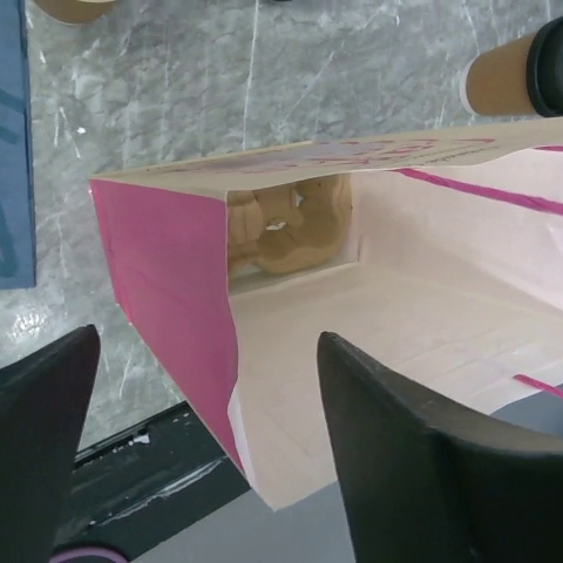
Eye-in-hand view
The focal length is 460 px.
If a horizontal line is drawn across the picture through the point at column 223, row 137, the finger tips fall below it.
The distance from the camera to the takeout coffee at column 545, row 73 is 40.9cm.
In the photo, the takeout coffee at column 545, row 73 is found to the right of the gripper.
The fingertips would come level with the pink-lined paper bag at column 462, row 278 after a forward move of 11.8cm.
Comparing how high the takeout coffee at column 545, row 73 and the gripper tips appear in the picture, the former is higher.
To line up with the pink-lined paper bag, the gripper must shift right.
